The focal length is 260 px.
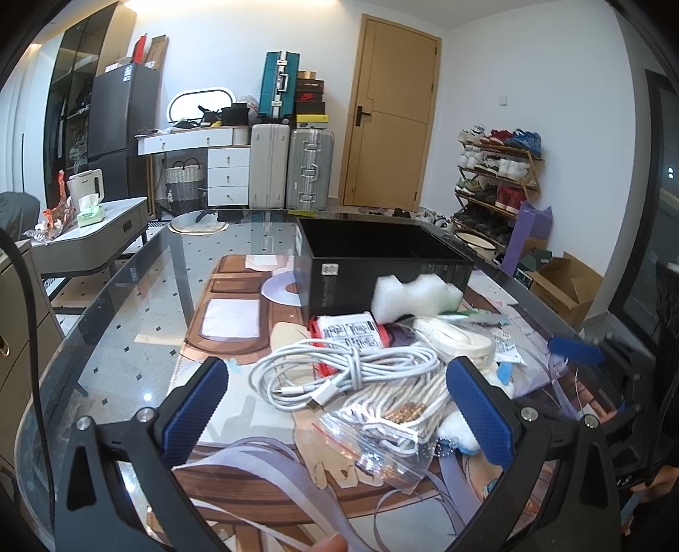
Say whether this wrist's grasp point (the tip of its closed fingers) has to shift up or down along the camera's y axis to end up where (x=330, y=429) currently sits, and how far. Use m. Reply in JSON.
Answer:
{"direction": "down", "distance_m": 0.063}

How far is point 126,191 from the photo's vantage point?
1540mm

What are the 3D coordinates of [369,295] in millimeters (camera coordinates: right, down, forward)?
(29, 12, 239)

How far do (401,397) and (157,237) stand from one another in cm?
49.6

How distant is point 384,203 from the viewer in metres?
2.729

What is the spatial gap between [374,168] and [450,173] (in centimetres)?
77.7

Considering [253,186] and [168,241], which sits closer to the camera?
[168,241]

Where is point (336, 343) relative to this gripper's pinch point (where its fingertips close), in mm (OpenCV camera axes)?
(-1, 12, 66)

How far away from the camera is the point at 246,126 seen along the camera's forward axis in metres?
1.685

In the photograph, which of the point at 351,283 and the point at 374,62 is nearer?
the point at 351,283

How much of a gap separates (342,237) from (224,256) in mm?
176

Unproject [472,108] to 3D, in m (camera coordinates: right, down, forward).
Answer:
(1.216, -1.579, 1.755)

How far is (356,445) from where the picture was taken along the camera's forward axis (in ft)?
0.471

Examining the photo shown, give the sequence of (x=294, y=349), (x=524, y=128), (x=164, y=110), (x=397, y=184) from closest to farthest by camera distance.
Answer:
(x=294, y=349) → (x=524, y=128) → (x=164, y=110) → (x=397, y=184)

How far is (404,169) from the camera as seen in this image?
8.434 ft

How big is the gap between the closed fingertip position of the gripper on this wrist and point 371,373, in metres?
0.045

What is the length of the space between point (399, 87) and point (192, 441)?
9.664ft

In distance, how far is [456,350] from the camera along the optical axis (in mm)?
171

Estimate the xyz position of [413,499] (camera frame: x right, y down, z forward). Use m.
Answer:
(0.044, 0.129, 0.110)

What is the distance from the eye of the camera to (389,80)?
201.4 cm

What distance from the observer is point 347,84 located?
1980 millimetres

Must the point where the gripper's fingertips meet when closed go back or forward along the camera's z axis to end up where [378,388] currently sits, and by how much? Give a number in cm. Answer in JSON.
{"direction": "forward", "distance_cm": 3.7}

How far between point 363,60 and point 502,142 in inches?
63.28

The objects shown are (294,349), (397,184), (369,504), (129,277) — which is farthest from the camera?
(397,184)

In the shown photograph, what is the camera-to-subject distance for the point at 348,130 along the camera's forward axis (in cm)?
224.1

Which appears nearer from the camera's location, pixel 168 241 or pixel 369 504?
pixel 369 504

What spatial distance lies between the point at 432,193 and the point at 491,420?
2.840 metres
